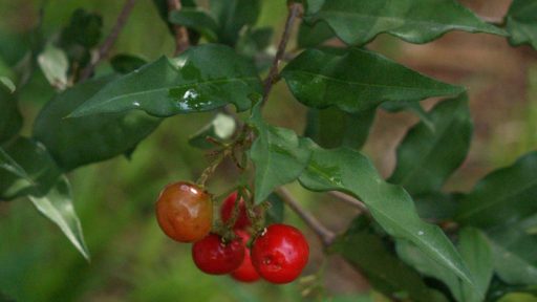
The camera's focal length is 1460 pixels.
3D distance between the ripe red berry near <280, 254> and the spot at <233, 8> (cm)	8
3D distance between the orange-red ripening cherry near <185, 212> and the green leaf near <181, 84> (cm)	2
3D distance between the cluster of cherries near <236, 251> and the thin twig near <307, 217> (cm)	5
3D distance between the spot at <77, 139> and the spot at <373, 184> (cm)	8
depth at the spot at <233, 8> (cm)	33
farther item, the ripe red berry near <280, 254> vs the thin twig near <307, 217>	thin twig
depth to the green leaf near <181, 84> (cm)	26
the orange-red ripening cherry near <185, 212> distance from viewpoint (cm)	26
